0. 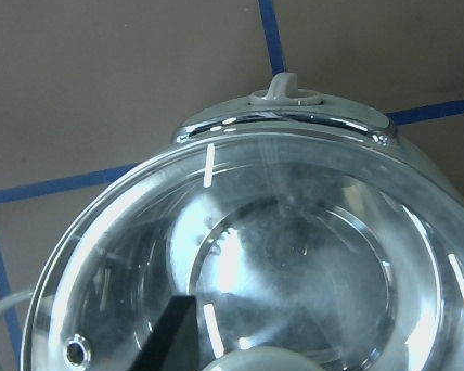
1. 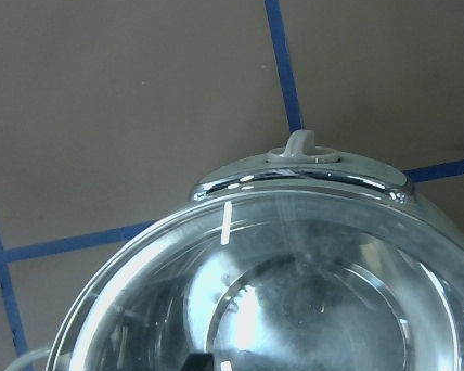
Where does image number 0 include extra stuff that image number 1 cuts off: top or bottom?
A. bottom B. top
A. bottom
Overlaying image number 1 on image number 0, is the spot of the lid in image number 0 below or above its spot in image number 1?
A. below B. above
B. above
